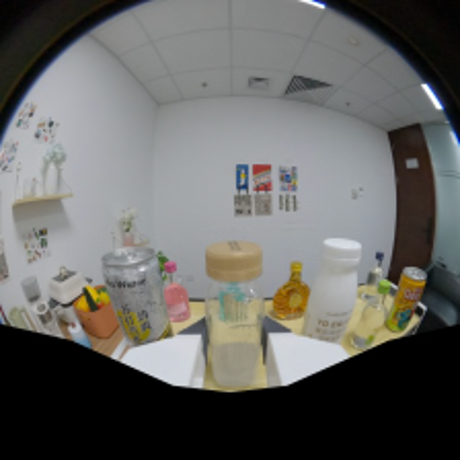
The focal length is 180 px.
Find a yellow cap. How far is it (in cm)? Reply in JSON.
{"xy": [226, 261], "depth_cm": 8.7}
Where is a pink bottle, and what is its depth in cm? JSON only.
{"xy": [175, 296], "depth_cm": 25.0}
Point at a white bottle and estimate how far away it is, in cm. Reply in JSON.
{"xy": [333, 298], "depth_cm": 13.0}
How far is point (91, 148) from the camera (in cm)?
81.2
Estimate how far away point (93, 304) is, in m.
0.472
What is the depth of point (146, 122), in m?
1.545
